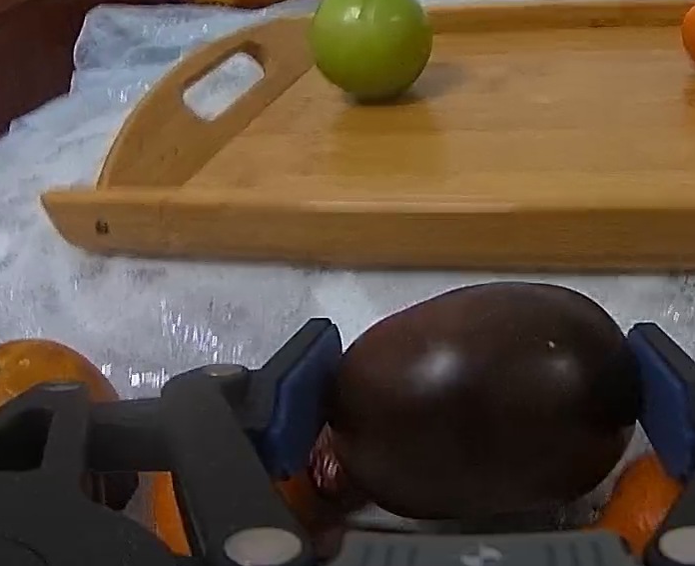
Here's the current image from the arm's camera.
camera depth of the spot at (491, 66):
0.382 meters
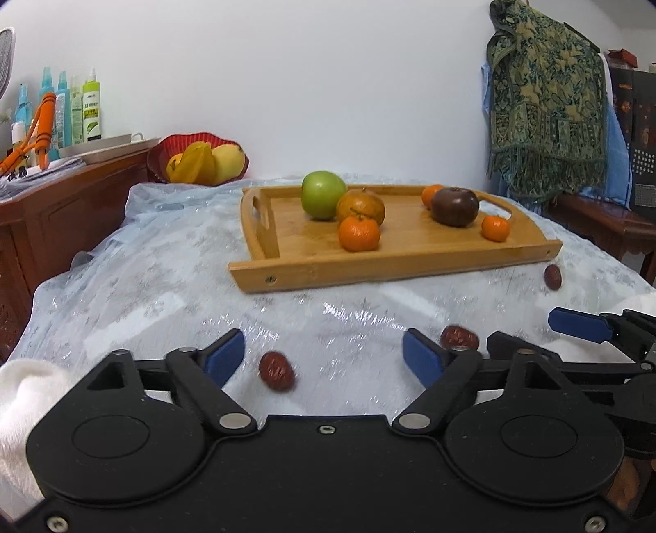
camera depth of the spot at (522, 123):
0.666 meters
